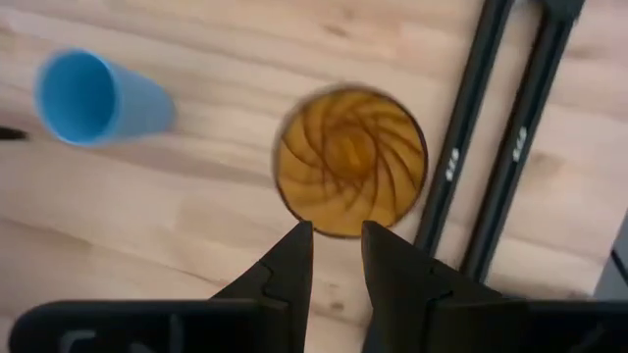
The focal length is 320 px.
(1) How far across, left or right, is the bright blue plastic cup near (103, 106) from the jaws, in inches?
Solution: 8.9 inches to the left.
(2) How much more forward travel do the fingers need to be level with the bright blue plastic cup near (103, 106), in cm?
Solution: 23.7 centimeters.
